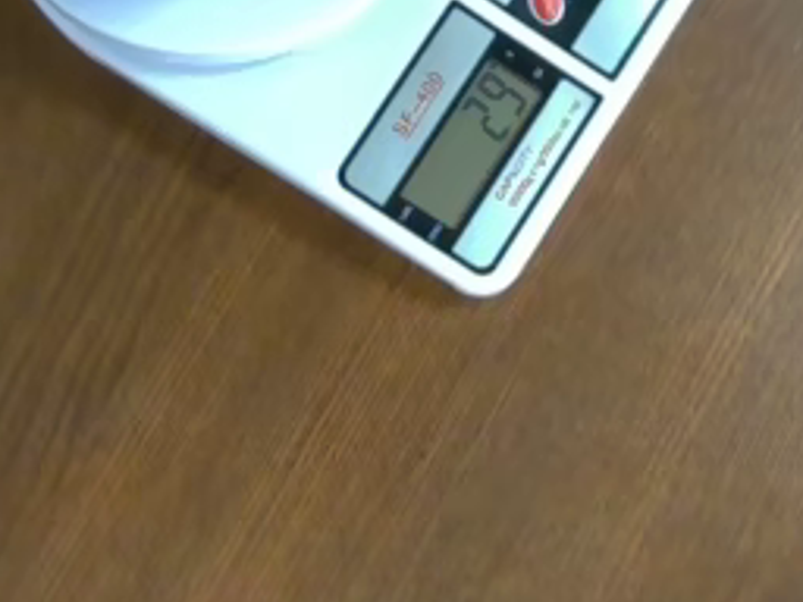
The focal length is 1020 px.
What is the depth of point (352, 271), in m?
0.327
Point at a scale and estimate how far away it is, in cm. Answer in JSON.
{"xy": [412, 51], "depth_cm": 31.3}
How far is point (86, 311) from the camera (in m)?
0.327
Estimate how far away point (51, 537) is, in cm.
31.7
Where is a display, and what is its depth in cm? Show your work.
Location: (500, 98)
Edge pixels: (427, 214), (515, 77)
Size in the image = √((515 - 427)² + (214 - 77)²) = 163 px
True size ≈ 5.1 cm
Depth = focal length · true size / size in the image = 1020 · 5.1 / 163 = 31.9 cm
